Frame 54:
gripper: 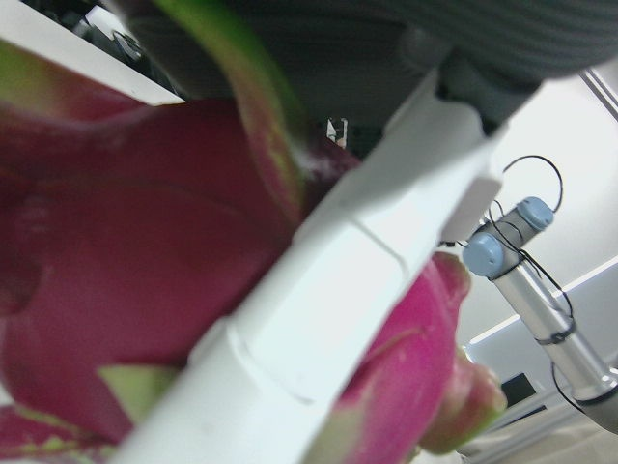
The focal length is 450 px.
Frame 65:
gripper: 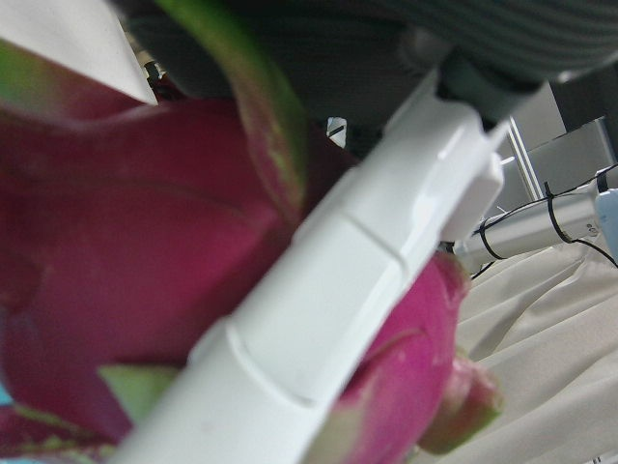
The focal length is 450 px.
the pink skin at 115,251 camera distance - 0.072 m
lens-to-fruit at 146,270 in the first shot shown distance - 0.077 m
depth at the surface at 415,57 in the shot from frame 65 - 0.078 m
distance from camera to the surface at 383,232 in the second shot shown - 0.065 m
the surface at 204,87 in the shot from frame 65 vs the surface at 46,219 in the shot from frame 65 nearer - the surface at 46,219 in the shot from frame 65
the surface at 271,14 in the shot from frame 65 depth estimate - 0.081 m
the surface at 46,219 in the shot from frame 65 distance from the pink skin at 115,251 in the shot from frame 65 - 0.016 m
